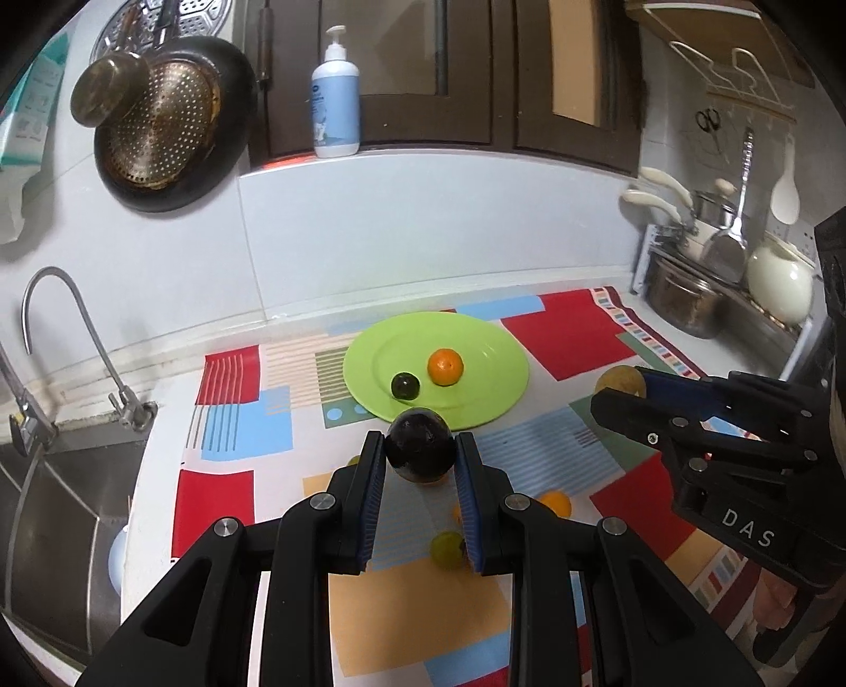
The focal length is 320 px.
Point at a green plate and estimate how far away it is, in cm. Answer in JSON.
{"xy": [492, 337], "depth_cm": 42.0}
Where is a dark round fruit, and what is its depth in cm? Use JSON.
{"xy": [419, 445], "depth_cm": 10.5}
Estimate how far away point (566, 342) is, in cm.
44.0
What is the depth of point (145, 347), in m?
0.36
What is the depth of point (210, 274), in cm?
34.8
